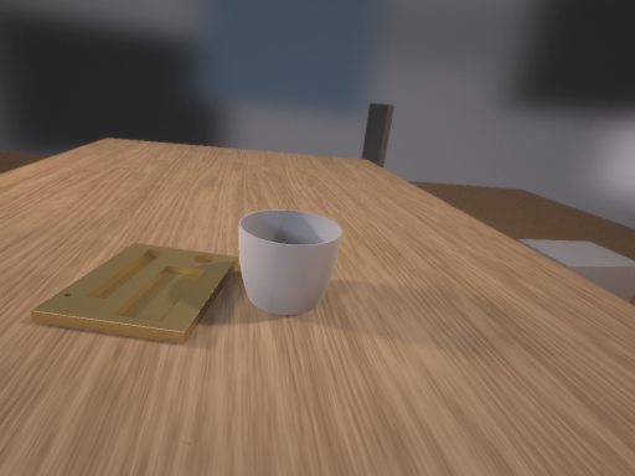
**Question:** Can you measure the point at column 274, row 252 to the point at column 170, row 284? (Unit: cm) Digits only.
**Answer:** 11.6

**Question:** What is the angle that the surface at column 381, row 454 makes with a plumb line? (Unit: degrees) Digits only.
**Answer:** 90

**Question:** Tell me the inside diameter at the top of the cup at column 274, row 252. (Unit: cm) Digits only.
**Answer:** 8.7

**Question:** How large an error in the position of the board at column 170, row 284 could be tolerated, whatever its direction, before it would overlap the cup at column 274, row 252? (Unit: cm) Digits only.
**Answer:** 2.0

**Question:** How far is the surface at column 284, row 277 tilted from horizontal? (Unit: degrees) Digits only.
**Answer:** 85

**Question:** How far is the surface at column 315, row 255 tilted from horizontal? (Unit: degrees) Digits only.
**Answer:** 89

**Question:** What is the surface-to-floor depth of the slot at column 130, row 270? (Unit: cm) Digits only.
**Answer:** 0.7

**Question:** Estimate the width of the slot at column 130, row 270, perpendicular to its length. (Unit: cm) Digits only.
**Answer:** 1.6

